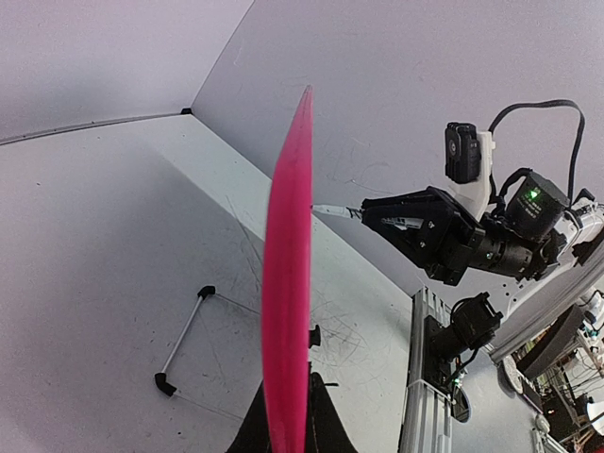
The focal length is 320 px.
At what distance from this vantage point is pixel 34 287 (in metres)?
0.25

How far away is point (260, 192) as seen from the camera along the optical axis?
0.66 m

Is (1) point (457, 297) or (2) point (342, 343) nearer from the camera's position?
(2) point (342, 343)

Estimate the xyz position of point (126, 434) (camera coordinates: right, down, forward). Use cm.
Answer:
(-14.6, 18.7, 21.2)

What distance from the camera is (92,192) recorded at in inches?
15.33

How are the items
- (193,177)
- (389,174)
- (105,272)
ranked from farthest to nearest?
(389,174) > (193,177) > (105,272)

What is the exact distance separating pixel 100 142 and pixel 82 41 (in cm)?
17.6

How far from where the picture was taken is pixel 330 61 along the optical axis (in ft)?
2.07

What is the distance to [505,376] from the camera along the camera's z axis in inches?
26.18

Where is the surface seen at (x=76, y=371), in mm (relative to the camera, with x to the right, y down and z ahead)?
(-198, 137, 225)

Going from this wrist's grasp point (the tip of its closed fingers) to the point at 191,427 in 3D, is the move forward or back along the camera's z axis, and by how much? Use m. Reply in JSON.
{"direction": "forward", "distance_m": 0.160}

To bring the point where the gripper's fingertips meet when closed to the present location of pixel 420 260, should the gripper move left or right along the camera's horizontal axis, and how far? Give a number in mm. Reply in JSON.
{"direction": "right", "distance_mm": 121}

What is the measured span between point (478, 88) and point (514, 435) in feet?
2.56

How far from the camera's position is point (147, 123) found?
0.60 metres

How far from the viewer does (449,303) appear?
0.71 m

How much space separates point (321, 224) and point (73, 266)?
1.720 ft

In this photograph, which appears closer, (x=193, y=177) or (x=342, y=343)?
(x=342, y=343)

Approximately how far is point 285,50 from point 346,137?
243 millimetres

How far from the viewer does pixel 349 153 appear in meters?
0.69

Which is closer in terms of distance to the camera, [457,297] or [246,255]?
[246,255]

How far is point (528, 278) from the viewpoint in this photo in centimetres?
31.1

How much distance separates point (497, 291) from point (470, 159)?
35.9cm

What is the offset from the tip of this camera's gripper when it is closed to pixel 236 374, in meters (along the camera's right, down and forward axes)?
(-0.065, 0.121, 0.236)

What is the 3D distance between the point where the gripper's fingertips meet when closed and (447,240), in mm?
235

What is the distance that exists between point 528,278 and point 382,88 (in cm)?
46.8

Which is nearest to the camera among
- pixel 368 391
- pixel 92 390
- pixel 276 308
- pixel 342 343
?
pixel 276 308

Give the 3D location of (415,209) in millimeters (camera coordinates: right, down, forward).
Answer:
(112, -10, 282)
